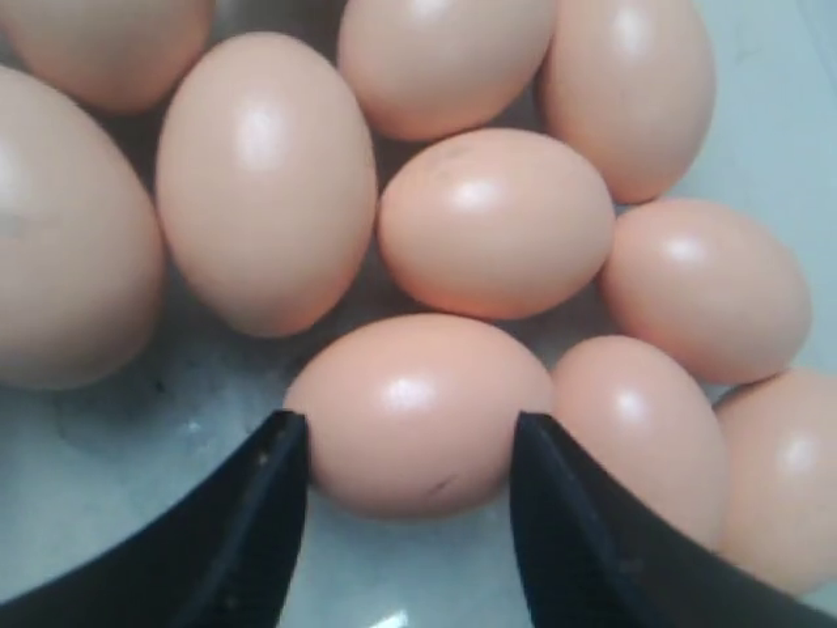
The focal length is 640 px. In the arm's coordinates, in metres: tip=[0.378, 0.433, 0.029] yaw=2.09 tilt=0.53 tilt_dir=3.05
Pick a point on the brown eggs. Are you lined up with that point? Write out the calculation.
Brown eggs: at (419, 411)
Spot straight below the gripper: (413, 457)
Gap right in the image ~ -0.003 m
Gap up in the image ~ 0.010 m
Image right, in the arm's axes = (cos(yaw), sin(yaw)) = (cos(2.09), sin(2.09)) = (-0.496, 0.868)
Image up, in the arm's axes = (-sin(yaw), cos(yaw)) = (-0.868, -0.496)
Move = gap right * image right + gap up * image up = -0.003 * (-0.496, 0.868) + 0.010 * (-0.868, -0.496) = (-0.007, -0.008) m
New position = tip + move = (0.378, 0.433) + (-0.007, -0.008) = (0.371, 0.425) m
Distance to move = sqrt((-0.007)**2 + (-0.008)**2) = 0.011 m
Lined up (within 0.02 m)? 0.011 < 0.02, so yes
